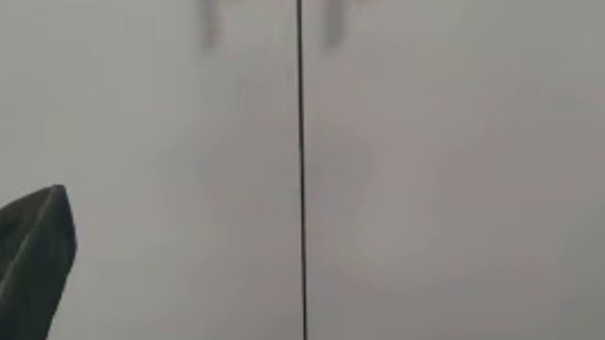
For this image, determine the depth of the cabinet doors at <30, 76>. Report lengths in centimeters.
The cabinet doors at <30, 76> is at a depth of 54cm.

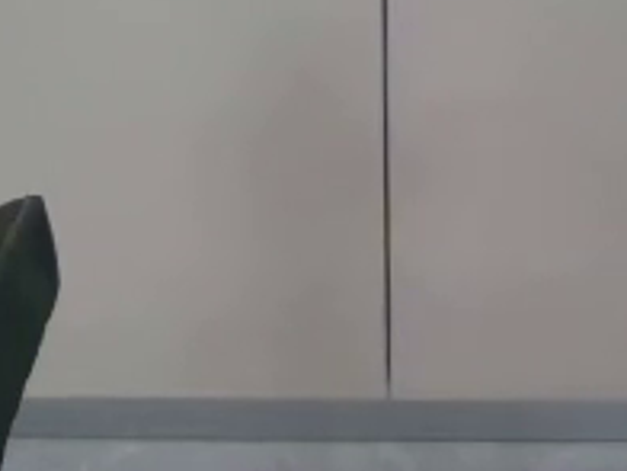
For this image, determine the depth of pixel <91, 446>. Report lengths in centimeters.
Pixel <91, 446> is at a depth of 100cm.

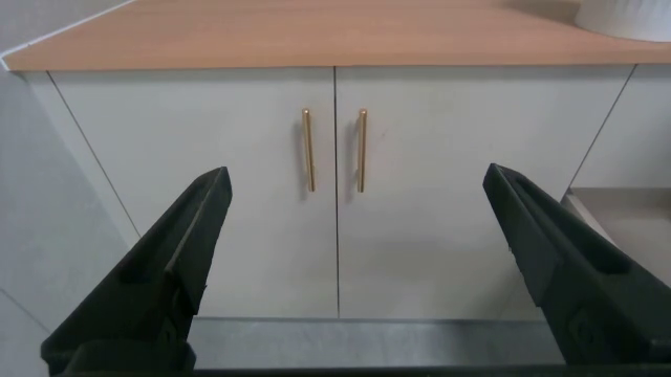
For this image, determine the depth of the cabinet doors at <262, 209>. Report lengths in centimeters.
The cabinet doors at <262, 209> is at a depth of 66cm.

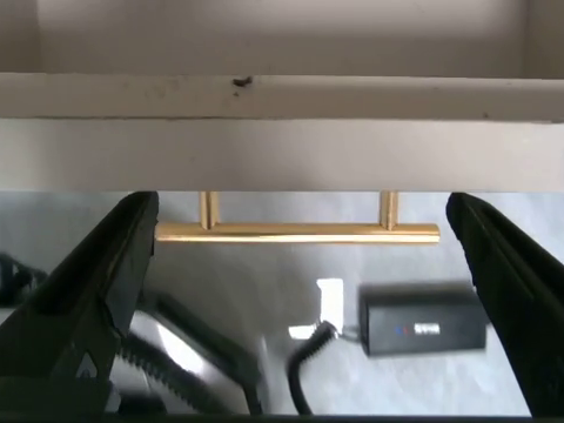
For this image, determine the depth of pixel <320, 328>. Report lengths in centimeters.
Pixel <320, 328> is at a depth of 68cm.

